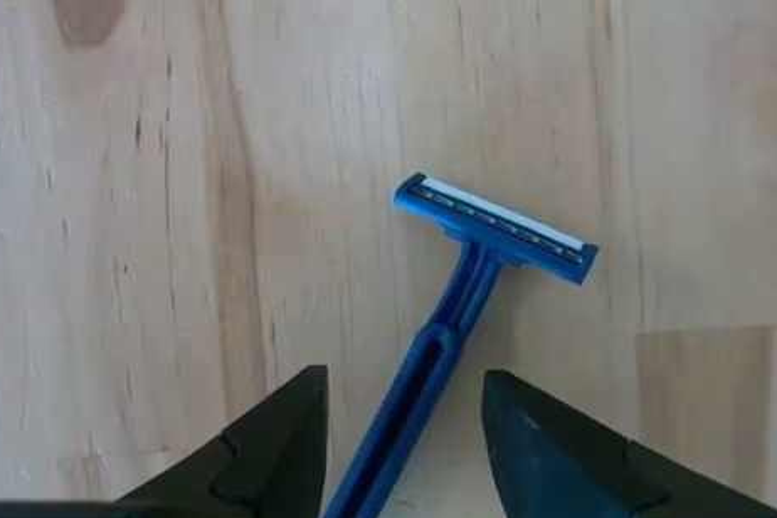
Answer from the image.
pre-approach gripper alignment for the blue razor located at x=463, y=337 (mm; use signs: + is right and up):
[+13, +9]
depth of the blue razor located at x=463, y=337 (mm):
117
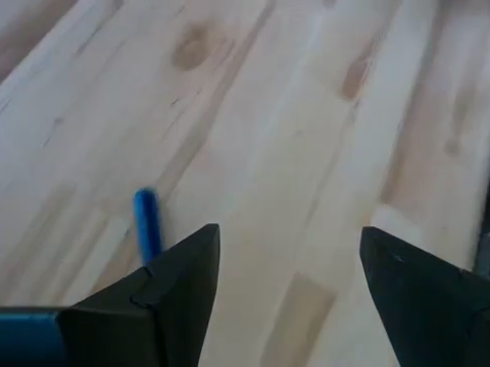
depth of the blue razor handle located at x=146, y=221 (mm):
168
